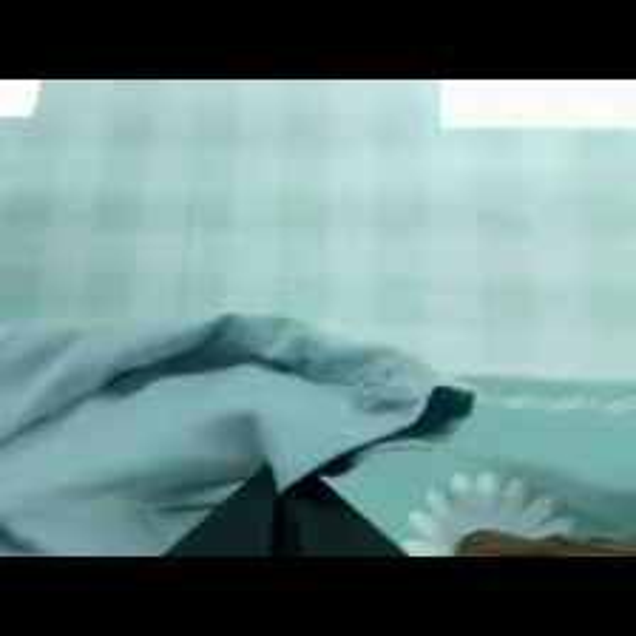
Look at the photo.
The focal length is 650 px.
[request] Tell me the distance from the viewpoint to point (154, 168).
A. 94.7 cm
B. 56.2 cm
[reply] B
[request] Range to point (401, 171)?
A. 94.9 cm
B. 54.0 cm
[reply] B
[request] Could you figure out which of point (481, 515) and point (100, 183) is farther away?
A. point (481, 515)
B. point (100, 183)
[reply] B
